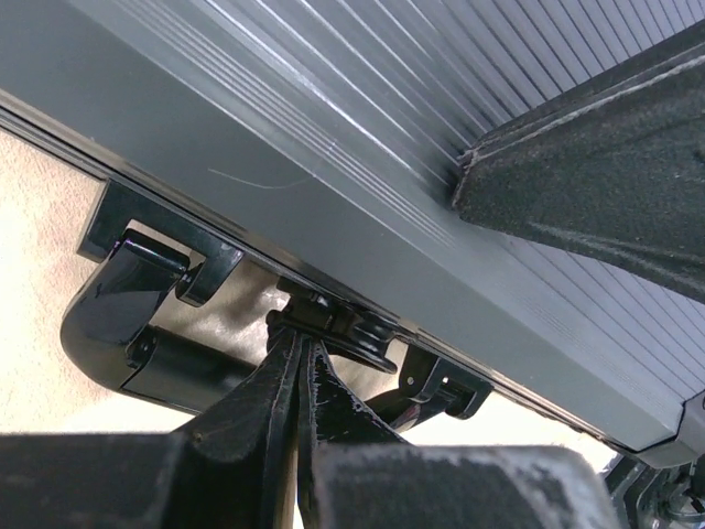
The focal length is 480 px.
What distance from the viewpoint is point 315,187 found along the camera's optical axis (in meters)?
0.08

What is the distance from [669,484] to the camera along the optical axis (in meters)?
0.41

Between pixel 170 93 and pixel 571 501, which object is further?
pixel 170 93

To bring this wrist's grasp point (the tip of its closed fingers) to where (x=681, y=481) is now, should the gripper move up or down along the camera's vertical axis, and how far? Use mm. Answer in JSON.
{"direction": "down", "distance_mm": 162}

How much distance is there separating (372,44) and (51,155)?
104 mm

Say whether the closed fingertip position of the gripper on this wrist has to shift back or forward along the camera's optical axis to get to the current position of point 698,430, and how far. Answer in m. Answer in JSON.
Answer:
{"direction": "forward", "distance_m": 0.041}

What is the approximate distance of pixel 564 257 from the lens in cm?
12.0

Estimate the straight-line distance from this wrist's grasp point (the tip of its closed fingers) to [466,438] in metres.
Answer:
0.16

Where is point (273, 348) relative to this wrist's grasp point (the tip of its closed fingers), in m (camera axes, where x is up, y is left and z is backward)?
(0.003, 0.005, 0.023)

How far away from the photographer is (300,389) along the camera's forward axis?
0.319 feet

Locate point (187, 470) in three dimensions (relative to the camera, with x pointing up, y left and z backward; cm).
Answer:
(-1.6, 1.3, -3.6)

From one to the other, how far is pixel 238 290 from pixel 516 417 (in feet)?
0.66

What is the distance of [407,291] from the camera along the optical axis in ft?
0.32

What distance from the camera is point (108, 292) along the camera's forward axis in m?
0.12

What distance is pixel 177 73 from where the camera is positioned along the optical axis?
63mm

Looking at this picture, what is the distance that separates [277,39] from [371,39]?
0.02 metres

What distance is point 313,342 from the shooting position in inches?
5.16

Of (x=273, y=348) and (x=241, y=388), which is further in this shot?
(x=273, y=348)

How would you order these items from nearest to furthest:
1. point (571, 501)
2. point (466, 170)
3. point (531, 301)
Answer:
1. point (571, 501)
2. point (466, 170)
3. point (531, 301)

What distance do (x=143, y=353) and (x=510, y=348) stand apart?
4.11 inches

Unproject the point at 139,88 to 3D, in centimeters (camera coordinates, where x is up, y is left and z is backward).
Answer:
(2.4, 2.9, -6.3)

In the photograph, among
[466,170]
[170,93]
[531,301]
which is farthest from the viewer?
[531,301]

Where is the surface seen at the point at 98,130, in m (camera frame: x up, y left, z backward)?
(0.019, 0.036, -0.065)

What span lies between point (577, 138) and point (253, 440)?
66 millimetres

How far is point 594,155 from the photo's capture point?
0.07 m

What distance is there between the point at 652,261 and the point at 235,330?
0.14 meters

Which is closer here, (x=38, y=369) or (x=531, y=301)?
(x=531, y=301)
